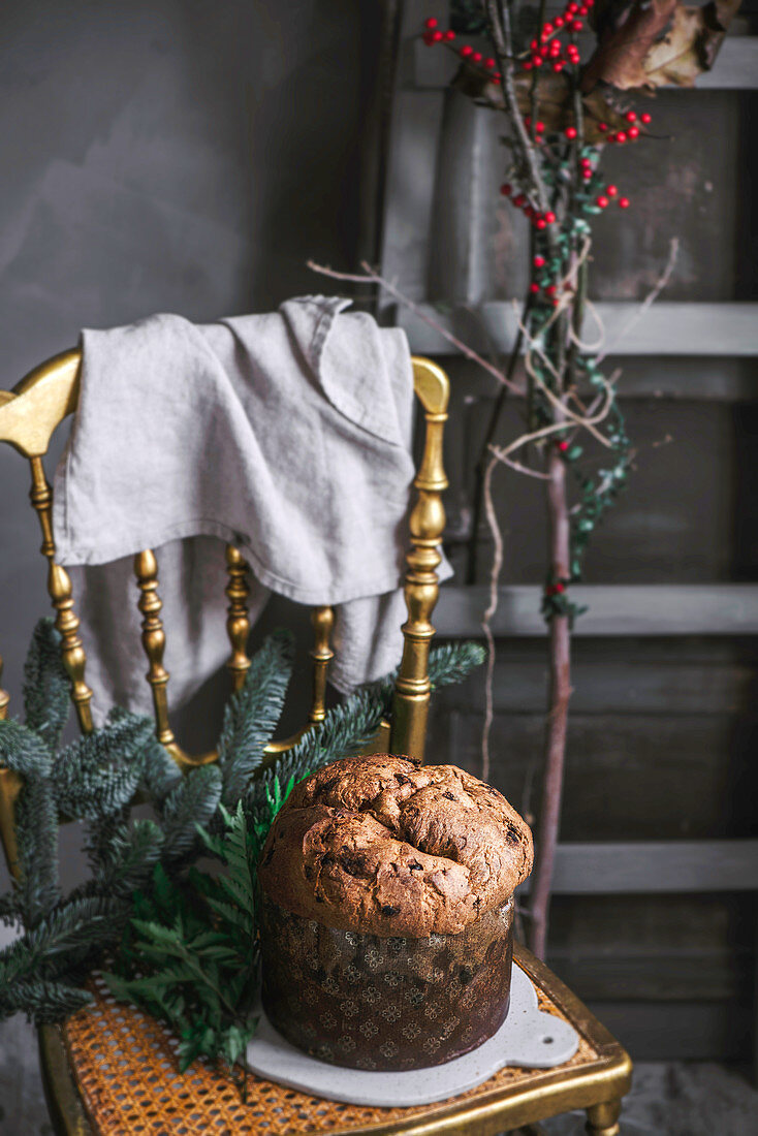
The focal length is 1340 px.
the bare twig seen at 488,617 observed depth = 60.0in
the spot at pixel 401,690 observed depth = 45.9in
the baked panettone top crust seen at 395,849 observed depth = 36.0in
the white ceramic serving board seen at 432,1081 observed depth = 36.7in
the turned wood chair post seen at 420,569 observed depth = 45.9in
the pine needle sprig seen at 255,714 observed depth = 44.2in
